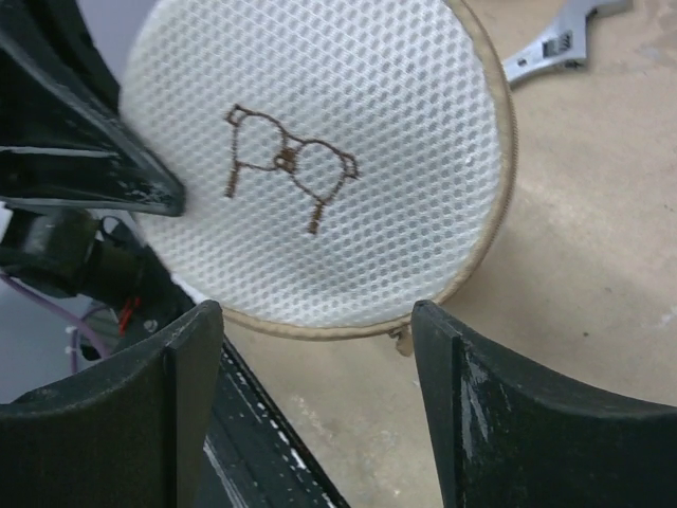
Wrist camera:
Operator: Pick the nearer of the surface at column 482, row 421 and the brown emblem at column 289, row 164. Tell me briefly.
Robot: It looks like the surface at column 482, row 421 is nearer.
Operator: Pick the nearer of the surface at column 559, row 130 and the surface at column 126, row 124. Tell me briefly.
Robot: It looks like the surface at column 126, row 124 is nearer.
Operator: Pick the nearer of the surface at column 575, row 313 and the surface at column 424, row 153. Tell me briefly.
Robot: It looks like the surface at column 424, row 153 is nearer.
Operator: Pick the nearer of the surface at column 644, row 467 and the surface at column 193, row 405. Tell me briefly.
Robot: It looks like the surface at column 644, row 467 is nearer.
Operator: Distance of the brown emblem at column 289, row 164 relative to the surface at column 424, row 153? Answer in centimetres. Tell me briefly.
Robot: About 5.2 cm.
